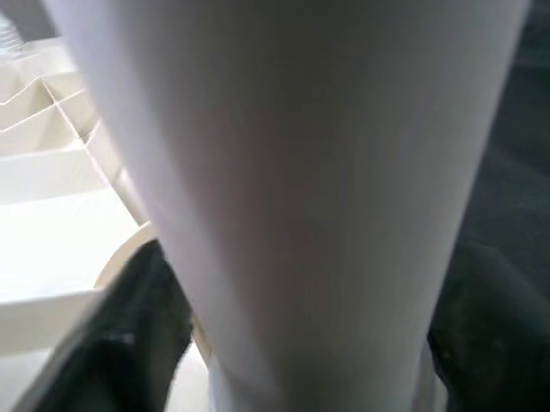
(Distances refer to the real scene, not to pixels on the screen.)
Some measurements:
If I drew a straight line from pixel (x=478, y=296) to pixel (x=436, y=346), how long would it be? approx 13 millimeters
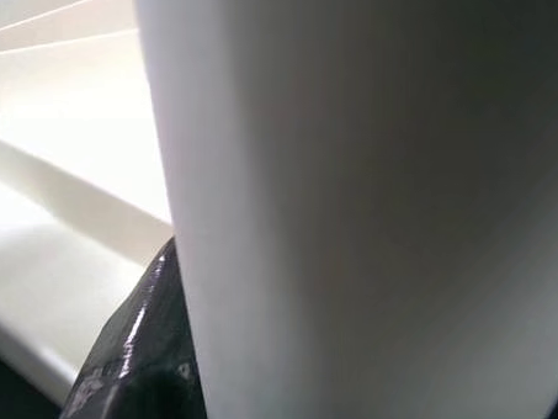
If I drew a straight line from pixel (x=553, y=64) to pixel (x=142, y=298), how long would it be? approx 55 millimeters
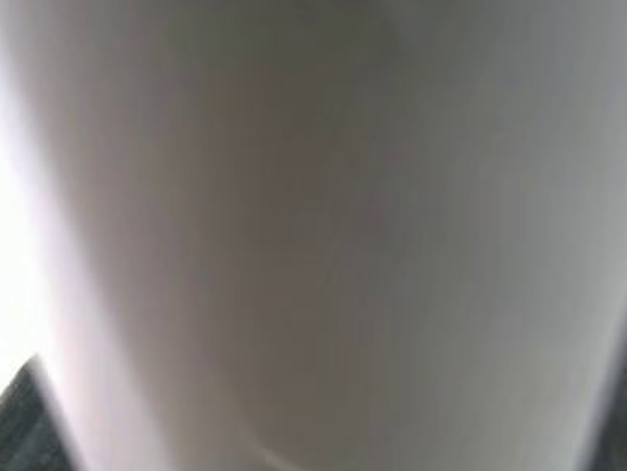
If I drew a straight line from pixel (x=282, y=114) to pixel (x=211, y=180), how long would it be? approx 8 millimeters
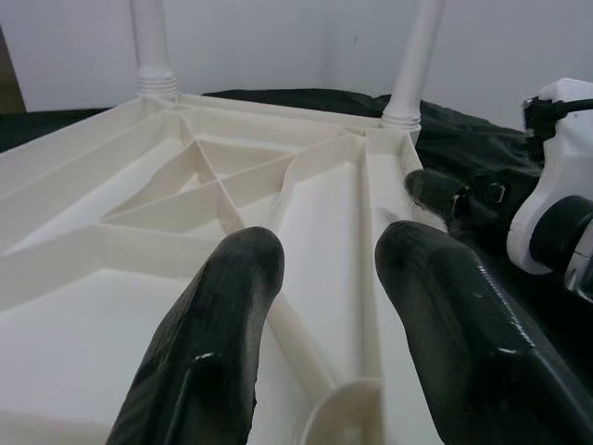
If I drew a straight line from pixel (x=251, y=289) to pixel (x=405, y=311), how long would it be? approx 36 millimeters
